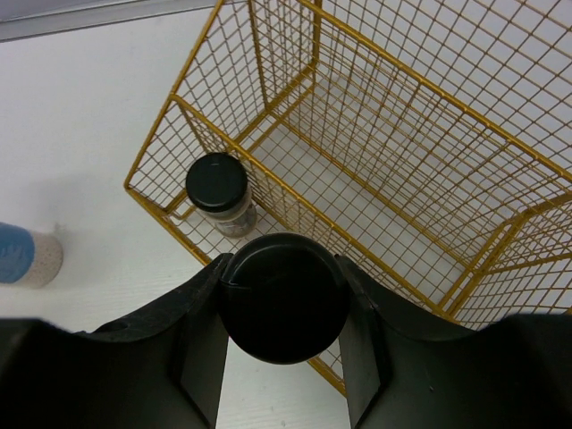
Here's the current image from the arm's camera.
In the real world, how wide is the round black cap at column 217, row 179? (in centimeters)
3.9

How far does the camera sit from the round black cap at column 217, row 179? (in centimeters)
22.8

